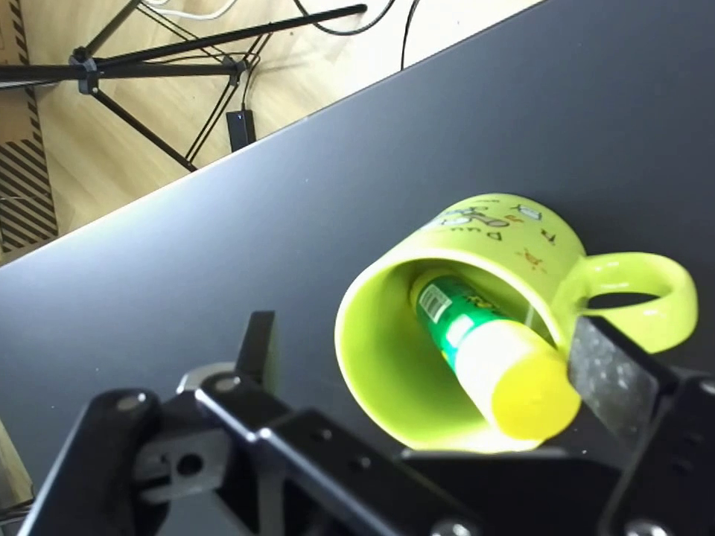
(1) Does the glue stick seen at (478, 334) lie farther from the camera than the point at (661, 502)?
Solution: yes
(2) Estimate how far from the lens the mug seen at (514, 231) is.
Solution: 207 millimeters
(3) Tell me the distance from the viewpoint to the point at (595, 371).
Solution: 149 millimeters
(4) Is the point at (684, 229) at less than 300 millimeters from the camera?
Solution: yes
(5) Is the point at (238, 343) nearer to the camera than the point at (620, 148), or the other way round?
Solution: the point at (620, 148)
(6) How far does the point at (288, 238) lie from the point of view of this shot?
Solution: 328 millimeters
